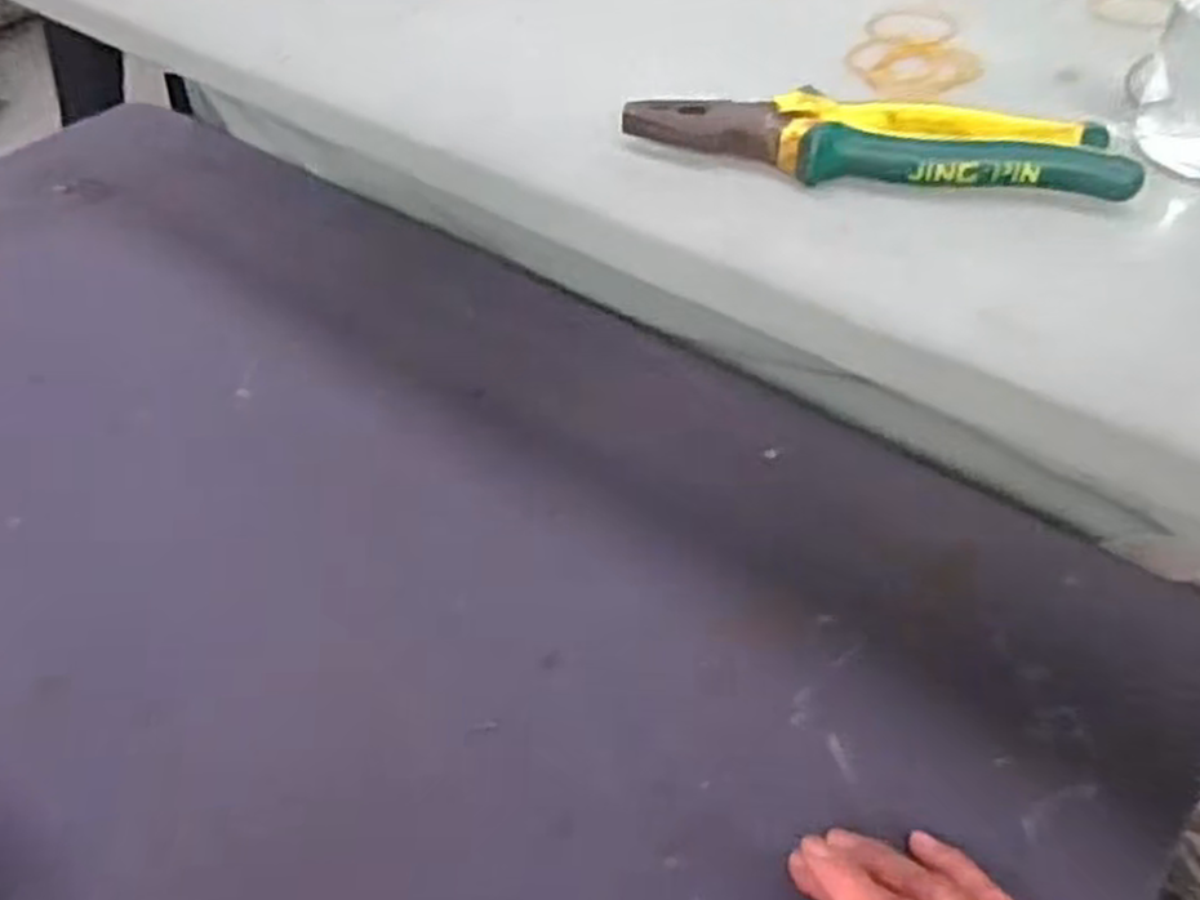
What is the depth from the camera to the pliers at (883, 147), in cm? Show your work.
Edge pixels: (625, 134), (1141, 163)
Physical size parallel to the image plane ≈ 22.2 cm
Size in pixels = sqrt((1141 - 625)^2 + (163 - 134)^2) = 517 px
Focal length ≈ 990 px
Depth = focal length * physical size / size in pixels = 990 * 22.2 / 517 = 42.5 cm
